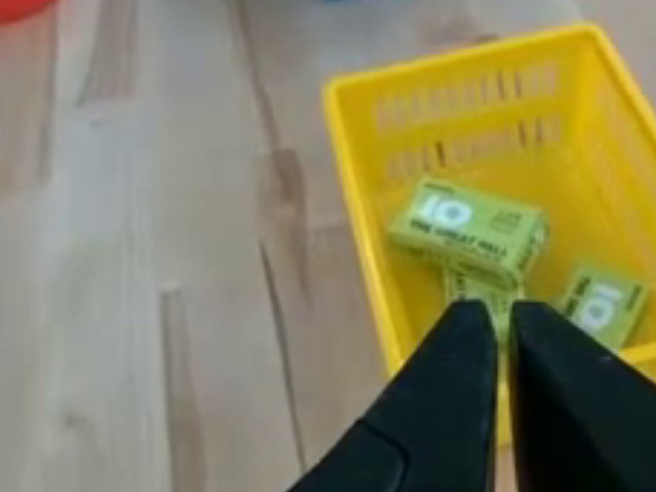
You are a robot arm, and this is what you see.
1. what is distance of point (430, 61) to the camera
It's about 352 millimeters away.
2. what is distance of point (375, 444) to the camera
It's about 73 millimeters away.
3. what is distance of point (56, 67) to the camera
It's about 482 millimeters away.
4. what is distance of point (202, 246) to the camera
It's about 386 millimeters away.
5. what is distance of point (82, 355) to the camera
It's about 361 millimeters away.
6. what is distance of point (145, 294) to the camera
It's about 374 millimeters away.
